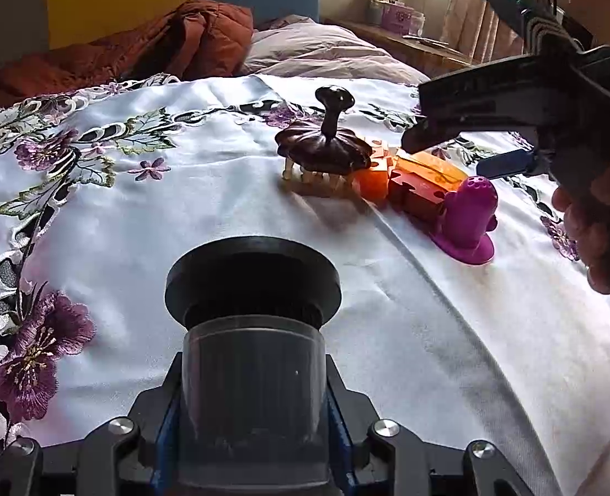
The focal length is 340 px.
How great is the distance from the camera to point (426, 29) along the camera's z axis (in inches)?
50.97

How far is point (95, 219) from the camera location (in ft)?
0.539

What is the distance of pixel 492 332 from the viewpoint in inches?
6.23

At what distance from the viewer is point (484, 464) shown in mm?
60

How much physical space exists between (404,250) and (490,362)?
0.266 ft

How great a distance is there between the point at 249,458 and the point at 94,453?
37mm

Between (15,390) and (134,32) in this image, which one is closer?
(15,390)

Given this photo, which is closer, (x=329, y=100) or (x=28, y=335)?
(x=28, y=335)

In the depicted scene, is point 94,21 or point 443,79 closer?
point 443,79

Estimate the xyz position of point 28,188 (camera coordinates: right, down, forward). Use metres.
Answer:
(-0.201, -0.050, 0.187)

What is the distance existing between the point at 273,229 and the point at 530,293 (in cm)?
17.4

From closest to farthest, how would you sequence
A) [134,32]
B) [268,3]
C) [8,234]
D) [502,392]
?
[502,392] → [8,234] → [134,32] → [268,3]

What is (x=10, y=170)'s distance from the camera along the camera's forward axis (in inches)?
7.65

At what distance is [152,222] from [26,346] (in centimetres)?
9.5

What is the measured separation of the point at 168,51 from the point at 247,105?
347 millimetres

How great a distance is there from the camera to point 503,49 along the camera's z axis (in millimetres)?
1279

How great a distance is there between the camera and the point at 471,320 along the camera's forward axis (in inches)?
6.41

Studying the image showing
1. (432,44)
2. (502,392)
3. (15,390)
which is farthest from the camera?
(432,44)

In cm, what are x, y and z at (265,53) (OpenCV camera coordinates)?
(-6.3, -37.6, 57.6)

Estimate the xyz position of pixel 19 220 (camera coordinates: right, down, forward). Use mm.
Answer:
(-185, -23, 163)

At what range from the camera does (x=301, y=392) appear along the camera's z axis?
0.080 meters

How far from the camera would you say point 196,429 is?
2.86 inches

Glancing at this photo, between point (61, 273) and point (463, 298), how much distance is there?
21.1 cm
